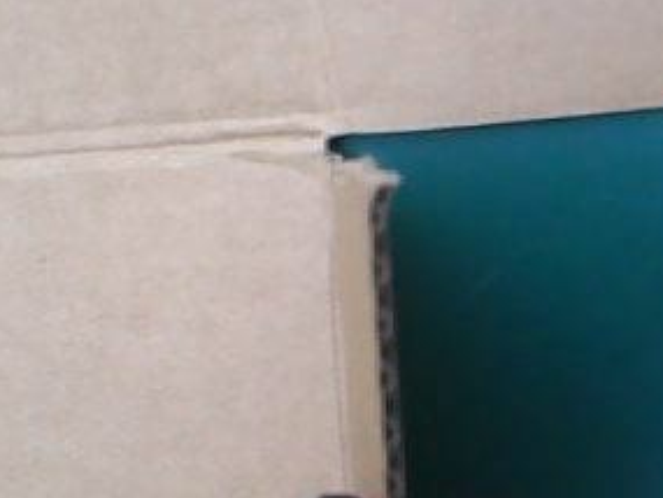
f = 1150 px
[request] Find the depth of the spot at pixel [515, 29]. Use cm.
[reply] 15.7cm
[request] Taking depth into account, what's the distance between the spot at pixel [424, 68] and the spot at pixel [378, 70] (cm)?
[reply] 0.7cm
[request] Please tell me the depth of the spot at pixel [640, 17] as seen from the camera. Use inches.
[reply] 5.9in
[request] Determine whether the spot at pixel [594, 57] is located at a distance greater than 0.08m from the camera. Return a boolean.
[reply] true
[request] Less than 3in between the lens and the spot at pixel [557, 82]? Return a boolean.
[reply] false
